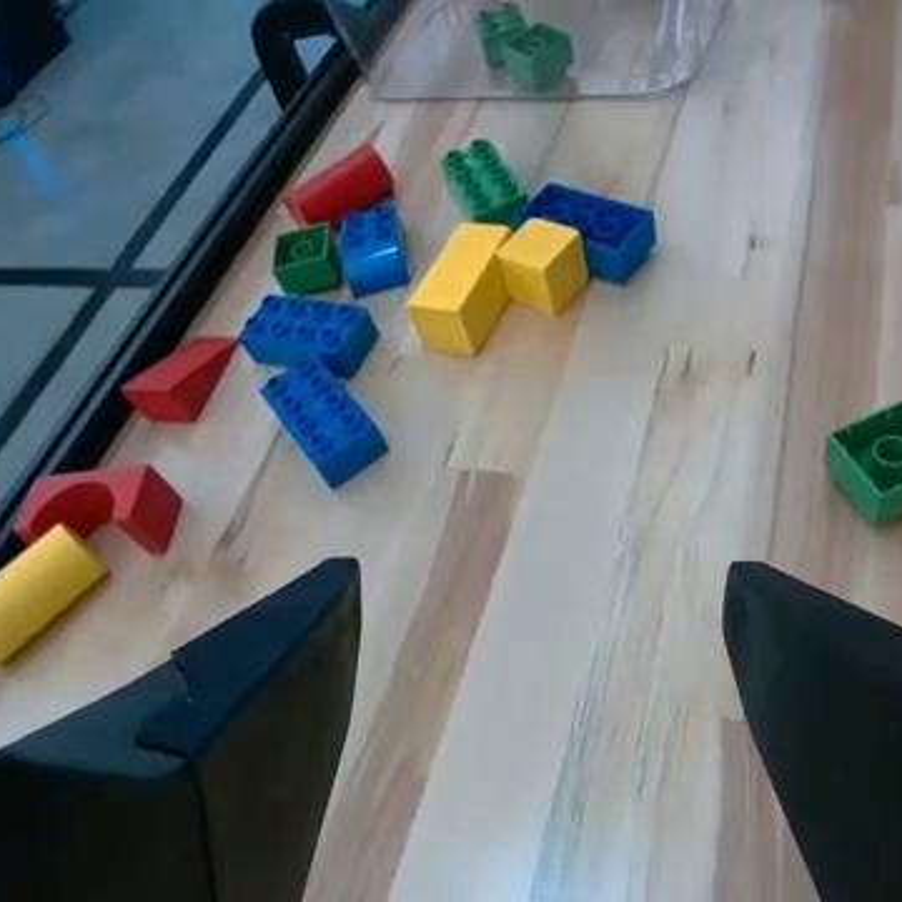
<question>Given the red wedge-like block at [171, 389] and the green block at [895, 464], which one is closer to the end-effector's fingertips?</question>
<answer>the green block</answer>
<question>Tell me which is farther from the gripper's fingertips, the blue block at [331, 429] or the yellow oblong block at [48, 577].</question>
<answer>the yellow oblong block</answer>
